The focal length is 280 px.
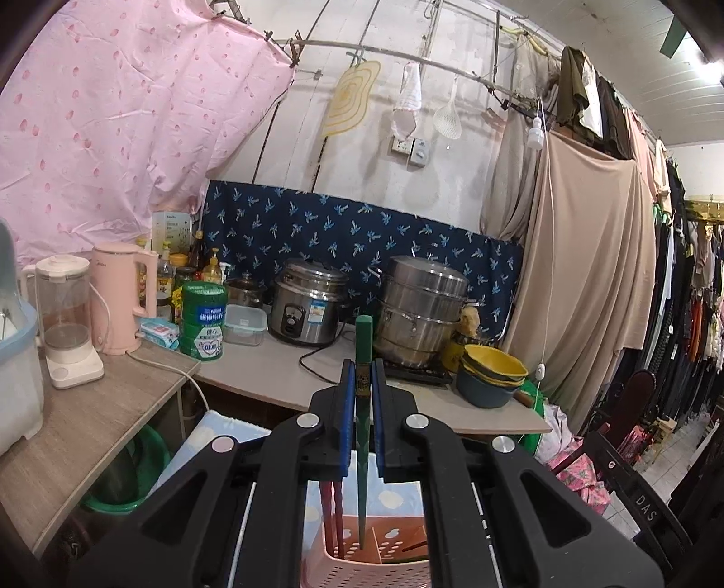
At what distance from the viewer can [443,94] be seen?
1096mm

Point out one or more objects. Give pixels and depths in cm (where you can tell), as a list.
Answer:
- rice cooker [310,312]: 86.6 cm
- pink perforated utensil basket [376,566]
- green chopstick [363,407]

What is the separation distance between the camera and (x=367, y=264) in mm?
1136

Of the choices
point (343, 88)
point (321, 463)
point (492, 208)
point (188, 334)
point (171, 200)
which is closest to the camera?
point (321, 463)

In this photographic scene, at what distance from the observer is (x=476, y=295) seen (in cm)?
113.4

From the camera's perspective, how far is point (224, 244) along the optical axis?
1114 millimetres

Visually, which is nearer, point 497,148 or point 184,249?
point 184,249

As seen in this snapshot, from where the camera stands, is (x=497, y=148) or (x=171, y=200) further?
(x=497, y=148)

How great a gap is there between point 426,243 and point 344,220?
1.142 ft

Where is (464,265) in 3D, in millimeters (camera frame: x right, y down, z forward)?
(444, -121, 1162)

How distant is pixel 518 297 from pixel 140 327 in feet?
4.402

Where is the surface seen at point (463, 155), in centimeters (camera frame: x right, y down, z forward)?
(48.9, -67.2, 117.6)

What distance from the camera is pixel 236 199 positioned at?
3.460 feet

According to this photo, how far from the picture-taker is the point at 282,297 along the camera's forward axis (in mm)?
870

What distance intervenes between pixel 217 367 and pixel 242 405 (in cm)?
11.7

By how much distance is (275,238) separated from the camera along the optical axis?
1.109 meters

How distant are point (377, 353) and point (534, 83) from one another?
62.29 inches

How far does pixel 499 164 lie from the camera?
113.0cm
